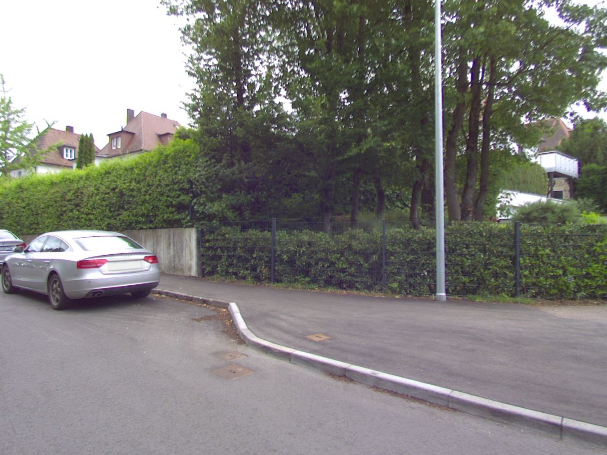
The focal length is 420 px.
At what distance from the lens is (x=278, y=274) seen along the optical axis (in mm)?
9551

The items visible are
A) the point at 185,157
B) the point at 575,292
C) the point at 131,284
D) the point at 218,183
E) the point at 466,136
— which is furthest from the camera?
the point at 466,136

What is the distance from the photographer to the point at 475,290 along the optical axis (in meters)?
8.62

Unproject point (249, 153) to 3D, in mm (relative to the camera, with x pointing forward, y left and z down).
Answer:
(11965, 1570, -2088)

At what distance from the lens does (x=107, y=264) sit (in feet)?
23.1

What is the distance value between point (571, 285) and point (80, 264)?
9063 millimetres

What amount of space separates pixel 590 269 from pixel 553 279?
0.68m

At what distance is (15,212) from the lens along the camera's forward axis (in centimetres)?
1798

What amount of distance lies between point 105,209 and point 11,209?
26.9 feet

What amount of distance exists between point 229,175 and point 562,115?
418 inches

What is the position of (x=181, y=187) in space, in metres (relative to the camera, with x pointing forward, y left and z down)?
(11.05, 3.31, -1.06)

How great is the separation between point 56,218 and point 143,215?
18.4 ft

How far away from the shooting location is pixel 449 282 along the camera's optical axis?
27.2 ft

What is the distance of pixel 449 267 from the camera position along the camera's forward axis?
8.28 meters

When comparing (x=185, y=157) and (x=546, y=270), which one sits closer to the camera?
(x=546, y=270)

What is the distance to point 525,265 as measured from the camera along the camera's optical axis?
8197 mm

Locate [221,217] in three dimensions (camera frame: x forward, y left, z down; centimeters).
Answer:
(1131, 227, -28)

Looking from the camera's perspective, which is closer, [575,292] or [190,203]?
[575,292]

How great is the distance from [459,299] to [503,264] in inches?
42.3

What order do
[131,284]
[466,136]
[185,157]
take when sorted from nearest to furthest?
[131,284], [185,157], [466,136]

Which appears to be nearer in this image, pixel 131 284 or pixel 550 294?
pixel 131 284

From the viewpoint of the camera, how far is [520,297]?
817 centimetres

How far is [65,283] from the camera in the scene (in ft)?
22.5
